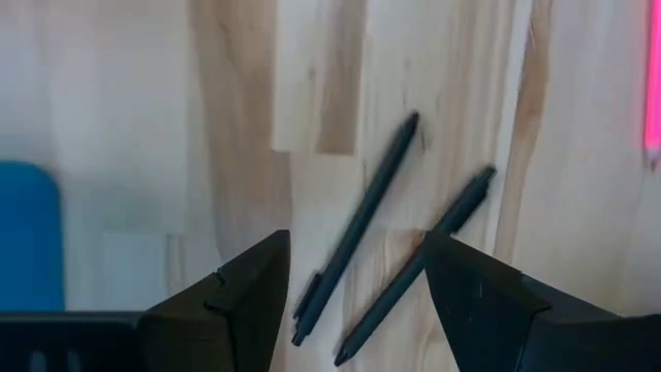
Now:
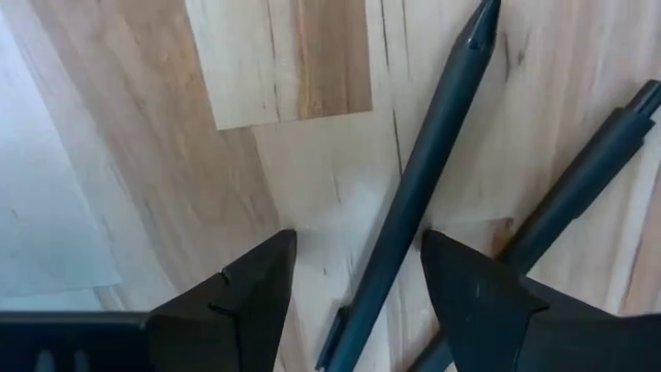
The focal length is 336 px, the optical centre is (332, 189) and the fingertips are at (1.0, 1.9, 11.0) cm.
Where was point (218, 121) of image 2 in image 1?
[273, 144]
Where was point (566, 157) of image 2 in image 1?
[452, 199]
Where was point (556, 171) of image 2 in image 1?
[446, 206]
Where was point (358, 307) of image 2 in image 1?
[326, 275]
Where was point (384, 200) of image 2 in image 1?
[353, 209]
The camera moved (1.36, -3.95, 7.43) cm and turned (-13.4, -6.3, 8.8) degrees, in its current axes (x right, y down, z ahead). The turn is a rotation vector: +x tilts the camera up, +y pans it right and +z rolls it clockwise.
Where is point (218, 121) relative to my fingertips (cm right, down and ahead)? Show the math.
Match in image 1: (273, 144)
Lens distortion: small
With the camera's turn undone = (273, 144) rotated by (13.4, 6.3, -8.8) degrees = (296, 69)
Shift in x = 296 - 218 = 78 px
Pixels from centre = 296 - 332 = -36 px
Depth = (focal length · move right - pixels from centre · move ahead) / shift = (336 · 1.36 - (-36) · 7.43) / 78 = (456.96 - (-267.48)) / 78 = 724.44 / 78 = 9.3 cm
Right of the camera = (x - centre x) · depth / focal length = (218 - 332) · 9.3 / 336 = -3.2 cm
Down from the camera = (y - centre y) · depth / focal length = (121 - 189) · 9.3 / 336 = -1.9 cm
From the fingertips = (right, down, depth) - fingertips = (-3.2, -1.9, 9.3) - (1.0, 1.9, 11.0) = (-4.2, -3.8, -1.7) cm
Would the fingertips close on that exact spot? no
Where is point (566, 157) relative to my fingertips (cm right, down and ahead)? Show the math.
Match in image 1: (452, 199)
Lens distortion: small
With the camera's turn undone = (452, 199) rotated by (13.4, 6.3, -8.8) degrees = (493, 95)
Shift in x = 493 - 566 = -73 px
Pixels from centre = 493 - 332 = 161 px
Depth = (focal length · move right - pixels from centre · move ahead) / shift = (336 · 1.36 - 161 · 7.43) / (-73) = (456.96 - 1196.23) / (-73) = -739.27 / (-73) = 10.1 cm
Right of the camera = (x - centre x) · depth / focal length = (566 - 332) · 10.1 / 336 = 7.0 cm
Down from the camera = (y - centre y) · depth / focal length = (157 - 189) · 10.1 / 336 = -1.0 cm
From the fingertips = (right, down, depth) - fingertips = (7.0, -1.0, 10.1) - (1.0, 1.9, 11.0) = (6.0, -2.9, -0.9) cm
Would the fingertips close on that exact spot? no
